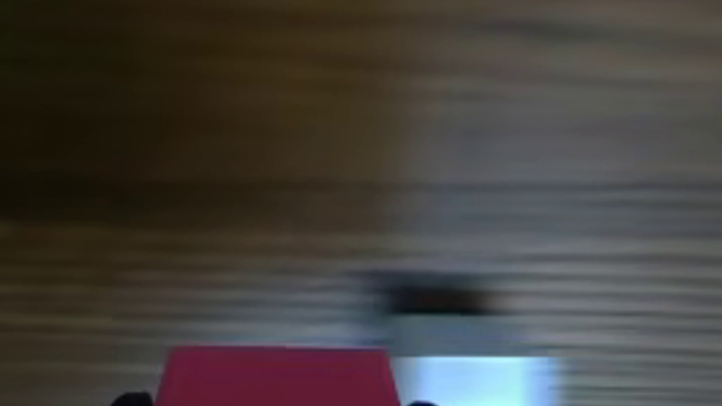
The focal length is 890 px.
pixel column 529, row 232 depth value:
19.4 centimetres.
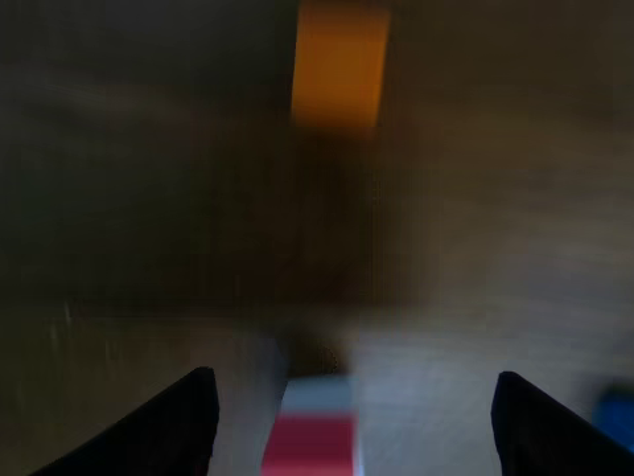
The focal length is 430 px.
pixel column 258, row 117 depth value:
15.6 centimetres.
